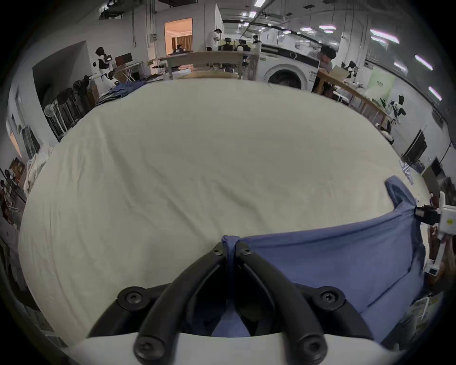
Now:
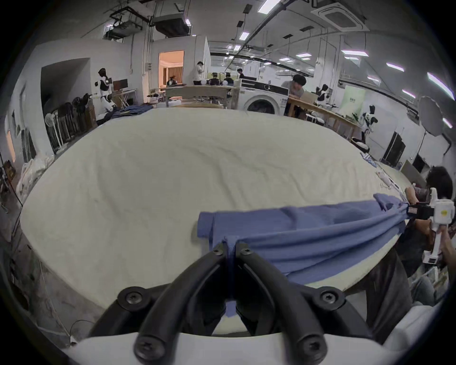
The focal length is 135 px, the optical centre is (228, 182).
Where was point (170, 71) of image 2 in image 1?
[179, 40]
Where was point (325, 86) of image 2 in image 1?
[352, 63]
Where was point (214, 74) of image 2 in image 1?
[227, 39]
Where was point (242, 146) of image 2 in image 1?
[272, 170]
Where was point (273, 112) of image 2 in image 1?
[299, 86]
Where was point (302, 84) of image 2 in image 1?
[331, 57]
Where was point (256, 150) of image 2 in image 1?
[297, 183]
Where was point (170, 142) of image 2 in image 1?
[136, 163]
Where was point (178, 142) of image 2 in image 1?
[149, 163]
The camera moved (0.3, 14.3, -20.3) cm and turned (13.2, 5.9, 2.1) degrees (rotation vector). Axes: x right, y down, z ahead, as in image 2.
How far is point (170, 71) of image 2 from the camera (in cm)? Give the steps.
In image 1: (179, 40)
Lens distortion: too large to triangulate
Depth ≈ 422.3 cm
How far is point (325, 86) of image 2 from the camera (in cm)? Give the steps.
In image 1: (352, 63)
Lens distortion: too large to triangulate
Depth ≈ 279.7 cm
